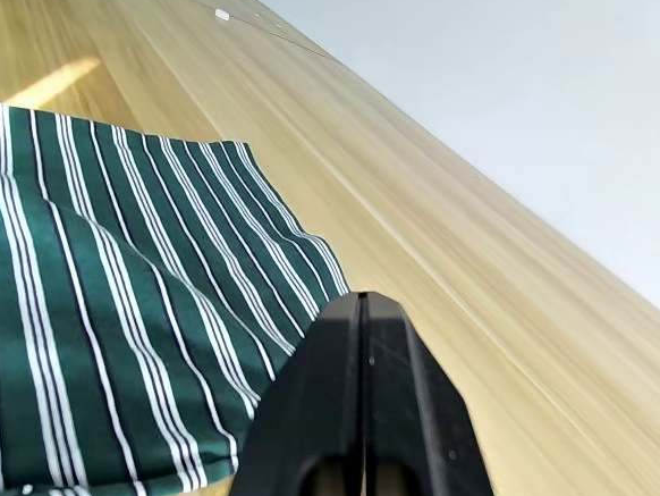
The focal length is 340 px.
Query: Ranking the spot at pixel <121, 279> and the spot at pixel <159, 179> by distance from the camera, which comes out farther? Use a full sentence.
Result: When the spot at pixel <121, 279> and the spot at pixel <159, 179> are compared by camera distance, the farther is the spot at pixel <159, 179>.
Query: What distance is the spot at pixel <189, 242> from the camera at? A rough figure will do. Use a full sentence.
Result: The camera depth at the spot at pixel <189, 242> is 10 inches.
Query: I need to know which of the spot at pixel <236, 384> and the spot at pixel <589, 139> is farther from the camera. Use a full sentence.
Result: Of the spot at pixel <236, 384> and the spot at pixel <589, 139>, the one farther from the camera is the spot at pixel <589, 139>.
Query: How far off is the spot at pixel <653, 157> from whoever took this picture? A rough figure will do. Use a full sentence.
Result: The spot at pixel <653, 157> appears at a camera distance of 20 inches.
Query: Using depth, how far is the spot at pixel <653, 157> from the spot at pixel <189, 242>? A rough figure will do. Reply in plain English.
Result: Straight-line distance, the spot at pixel <653, 157> to the spot at pixel <189, 242>: 25 inches.
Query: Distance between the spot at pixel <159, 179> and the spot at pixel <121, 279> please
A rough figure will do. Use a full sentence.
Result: The distance from the spot at pixel <159, 179> to the spot at pixel <121, 279> is 5 inches.
